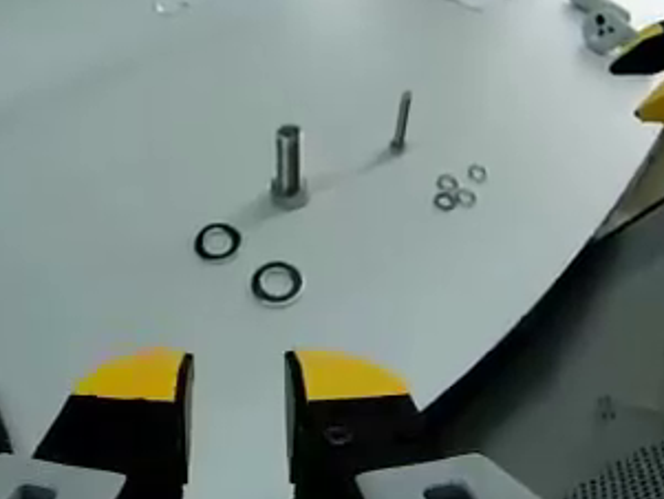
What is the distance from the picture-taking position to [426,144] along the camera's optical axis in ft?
1.384

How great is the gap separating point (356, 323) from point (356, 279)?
35 mm

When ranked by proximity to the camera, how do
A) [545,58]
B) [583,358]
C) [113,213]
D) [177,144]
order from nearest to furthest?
1. [583,358]
2. [113,213]
3. [177,144]
4. [545,58]

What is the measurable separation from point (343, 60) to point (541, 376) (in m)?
0.387

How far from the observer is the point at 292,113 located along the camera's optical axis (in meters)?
0.437

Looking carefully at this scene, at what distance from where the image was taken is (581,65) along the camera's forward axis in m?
0.534

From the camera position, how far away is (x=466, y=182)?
0.396 meters

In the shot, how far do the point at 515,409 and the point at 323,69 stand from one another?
1.273 ft

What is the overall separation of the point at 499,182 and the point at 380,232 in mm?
127

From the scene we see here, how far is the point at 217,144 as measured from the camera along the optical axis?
40.7cm

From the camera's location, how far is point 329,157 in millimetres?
405

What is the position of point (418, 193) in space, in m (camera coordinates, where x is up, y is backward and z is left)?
(0.045, -0.386, -0.073)

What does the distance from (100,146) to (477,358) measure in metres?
0.372

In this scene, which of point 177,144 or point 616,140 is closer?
point 177,144

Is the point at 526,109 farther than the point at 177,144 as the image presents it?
Yes

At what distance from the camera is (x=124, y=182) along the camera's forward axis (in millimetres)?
372

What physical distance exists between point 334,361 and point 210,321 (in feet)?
0.727

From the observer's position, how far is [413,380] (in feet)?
0.961

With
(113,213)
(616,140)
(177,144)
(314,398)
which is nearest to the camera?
(314,398)

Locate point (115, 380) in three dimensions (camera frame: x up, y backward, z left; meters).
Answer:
(-0.029, -0.088, 0.043)

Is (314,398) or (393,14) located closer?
(314,398)

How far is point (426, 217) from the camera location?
371 millimetres

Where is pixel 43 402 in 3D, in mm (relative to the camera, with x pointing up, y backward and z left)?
(-113, -256, 180)
